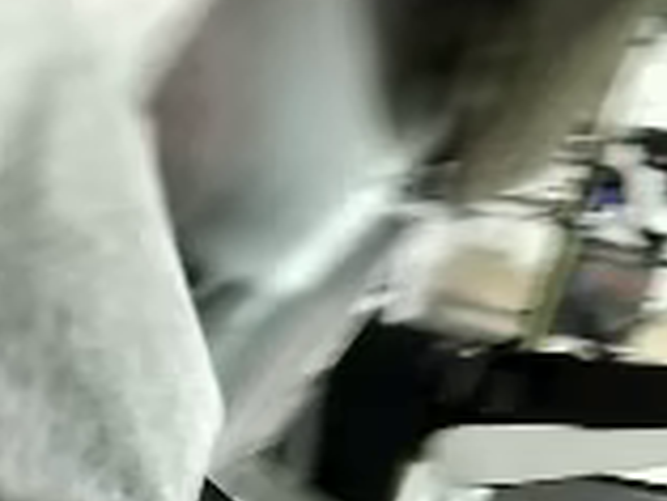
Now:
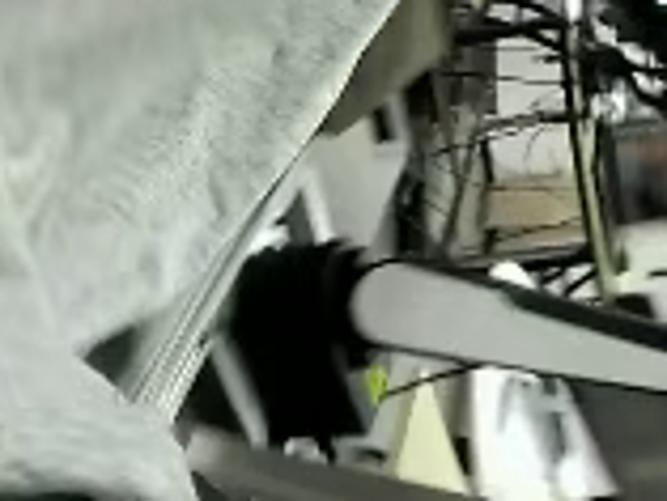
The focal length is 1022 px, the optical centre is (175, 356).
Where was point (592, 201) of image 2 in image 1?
[536, 307]
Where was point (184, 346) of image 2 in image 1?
[297, 384]
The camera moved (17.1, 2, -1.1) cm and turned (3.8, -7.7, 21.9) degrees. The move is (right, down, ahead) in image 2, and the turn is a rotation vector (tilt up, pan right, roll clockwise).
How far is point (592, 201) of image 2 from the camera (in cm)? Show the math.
In image 1: (536, 307)
Lens distortion: small
Corrected for the turn = (536, 307) rotated by (-3.8, 7.7, -21.9) degrees = (659, 208)
Disparity in x = 659 - 592 = 67 px
Pixels from centre = 659 - 175 = 484 px
Depth = (focal length * move right - pixels from centre * move ahead) / disparity = (1022 * 17.1 - 484 * (-1.1)) / 67 = (17476.2 - (-532.4)) / 67 = 18008.6 / 67 = 268.8 cm
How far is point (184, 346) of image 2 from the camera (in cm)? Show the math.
In image 1: (297, 384)
Lens distortion: small
Corrected for the turn = (297, 384) rotated by (-3.8, 7.7, -21.9) degrees = (451, 377)
Disparity in x = 451 - 184 = 267 px
Pixels from centre = 451 - 175 = 276 px
Depth = (focal length * move right - pixels from centre * move ahead) / disparity = (1022 * 17.1 - 276 * (-1.1)) / 267 = (17476.2 - (-303.6)) / 267 = 17779.8 / 267 = 66.6 cm
